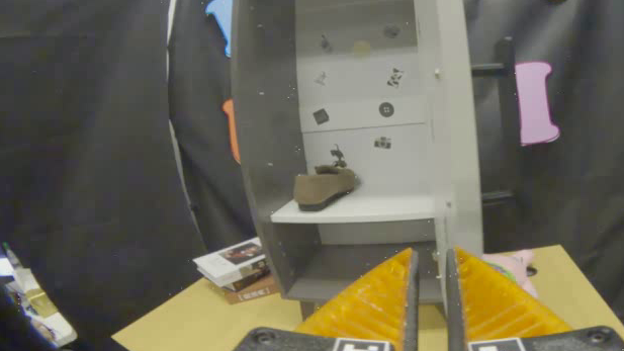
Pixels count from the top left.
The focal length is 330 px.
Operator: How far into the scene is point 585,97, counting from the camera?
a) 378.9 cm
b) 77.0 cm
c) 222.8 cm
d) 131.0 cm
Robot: b) 77.0 cm
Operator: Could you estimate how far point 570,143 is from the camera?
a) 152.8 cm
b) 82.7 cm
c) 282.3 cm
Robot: b) 82.7 cm
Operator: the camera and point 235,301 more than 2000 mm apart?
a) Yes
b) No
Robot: b) No
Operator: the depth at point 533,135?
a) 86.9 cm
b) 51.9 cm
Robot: a) 86.9 cm
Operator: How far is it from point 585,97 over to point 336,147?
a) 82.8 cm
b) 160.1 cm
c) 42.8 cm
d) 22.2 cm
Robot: a) 82.8 cm
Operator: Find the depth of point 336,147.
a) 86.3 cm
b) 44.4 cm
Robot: a) 86.3 cm
